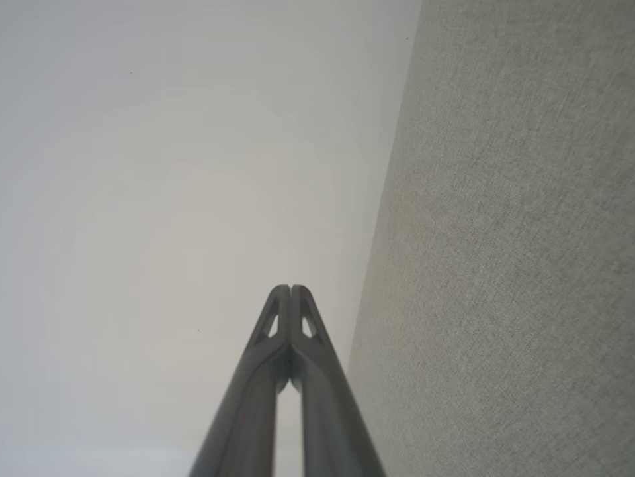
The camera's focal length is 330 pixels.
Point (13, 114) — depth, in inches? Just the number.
15.1
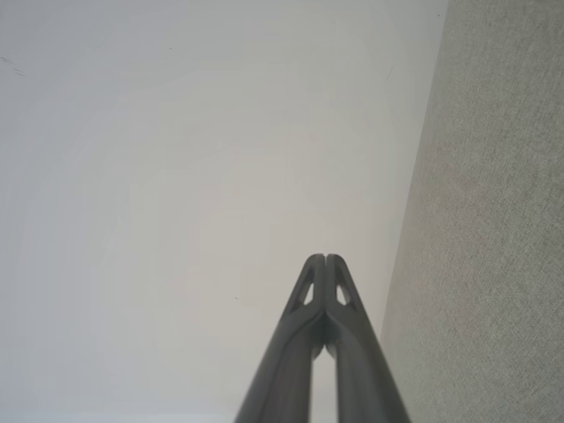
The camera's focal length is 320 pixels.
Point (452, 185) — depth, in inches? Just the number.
10.1
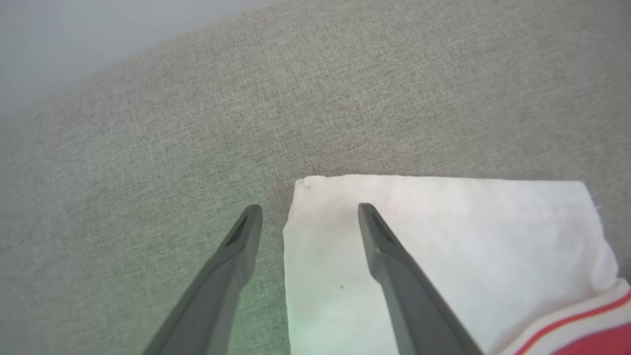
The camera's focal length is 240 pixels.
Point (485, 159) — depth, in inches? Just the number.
4.6
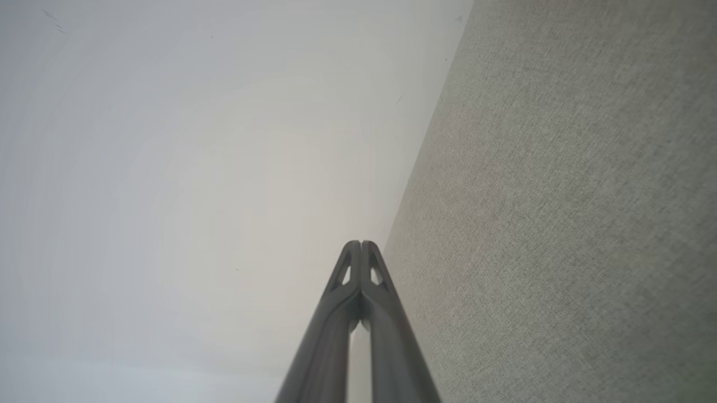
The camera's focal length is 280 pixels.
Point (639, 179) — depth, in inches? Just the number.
4.5
